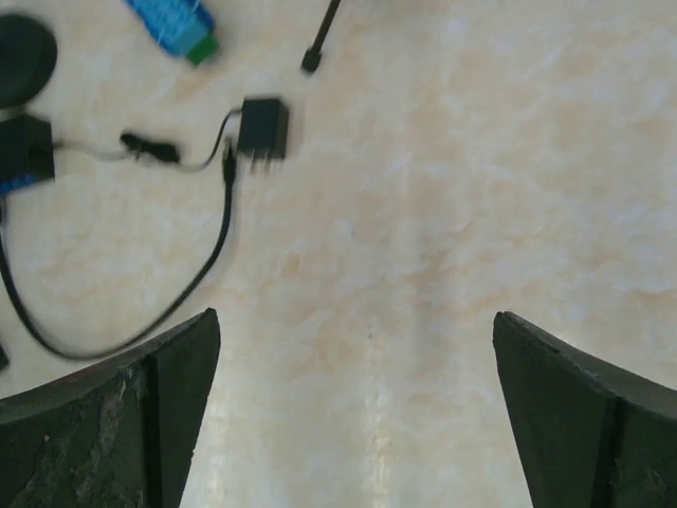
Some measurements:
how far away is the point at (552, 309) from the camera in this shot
approximately 0.325 m
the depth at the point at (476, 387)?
approximately 0.331 m
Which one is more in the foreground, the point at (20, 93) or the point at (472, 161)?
the point at (472, 161)
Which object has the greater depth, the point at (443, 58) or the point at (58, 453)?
the point at (443, 58)
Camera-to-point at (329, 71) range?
approximately 0.407 m
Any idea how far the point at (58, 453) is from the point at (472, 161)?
approximately 0.341 m
